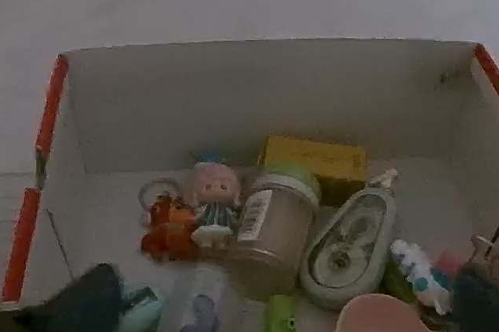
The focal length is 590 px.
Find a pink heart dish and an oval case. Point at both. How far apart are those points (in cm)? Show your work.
Pink heart dish: pixel (371, 327), depth ≈ 32.2 cm
Oval case: pixel (351, 248), depth ≈ 35.4 cm
Difference in the image plane ≈ 4.1 cm
Depth difference = 35.4 − 32.2 = 3.2 cm
Distance = √(difference in the image plane² + depth difference²) = √(4.1² + 3.2²) = 5.2 cm
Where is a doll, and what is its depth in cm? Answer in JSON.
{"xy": [217, 201], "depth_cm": 37.5}
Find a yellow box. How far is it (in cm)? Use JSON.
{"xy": [316, 158], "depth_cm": 39.7}
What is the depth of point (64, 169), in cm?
33.1
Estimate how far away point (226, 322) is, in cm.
33.4
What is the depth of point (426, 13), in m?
0.616
